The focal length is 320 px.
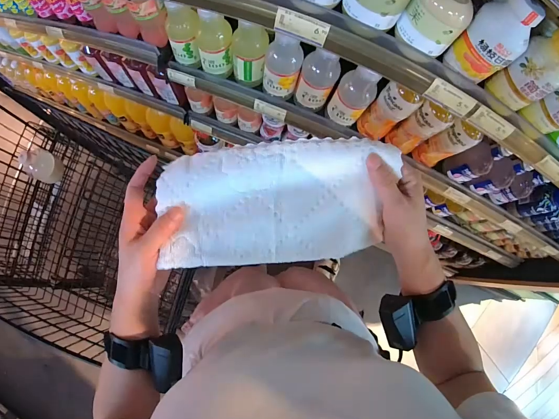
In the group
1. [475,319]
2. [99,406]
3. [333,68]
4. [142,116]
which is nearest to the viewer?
[99,406]

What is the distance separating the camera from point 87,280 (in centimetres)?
61.8

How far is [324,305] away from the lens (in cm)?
45.7

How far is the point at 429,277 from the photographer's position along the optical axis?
1.016 feet

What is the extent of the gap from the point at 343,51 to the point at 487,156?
0.334 metres

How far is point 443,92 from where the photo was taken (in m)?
0.345

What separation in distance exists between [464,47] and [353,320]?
39.2 cm

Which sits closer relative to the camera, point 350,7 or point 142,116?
point 350,7

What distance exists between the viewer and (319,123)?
1.942ft

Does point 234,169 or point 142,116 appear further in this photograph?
point 142,116

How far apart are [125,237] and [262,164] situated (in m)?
0.156

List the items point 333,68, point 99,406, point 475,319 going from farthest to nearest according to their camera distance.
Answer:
point 475,319
point 333,68
point 99,406

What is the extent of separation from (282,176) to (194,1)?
10.48 inches

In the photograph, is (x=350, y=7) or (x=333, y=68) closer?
(x=350, y=7)

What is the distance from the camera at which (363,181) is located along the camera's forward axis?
0.304 m

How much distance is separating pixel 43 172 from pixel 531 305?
2060 mm

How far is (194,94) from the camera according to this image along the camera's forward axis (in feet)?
2.403

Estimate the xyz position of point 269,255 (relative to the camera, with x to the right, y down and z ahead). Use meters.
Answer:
(-0.009, 0.044, 0.308)

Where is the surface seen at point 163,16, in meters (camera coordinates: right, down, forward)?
(-0.200, -0.334, 0.460)

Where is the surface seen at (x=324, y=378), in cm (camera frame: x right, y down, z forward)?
(3.6, 13.5, 23.0)

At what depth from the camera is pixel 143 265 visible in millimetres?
295

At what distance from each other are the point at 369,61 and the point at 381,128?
0.211m

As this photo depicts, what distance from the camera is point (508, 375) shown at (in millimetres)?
1252
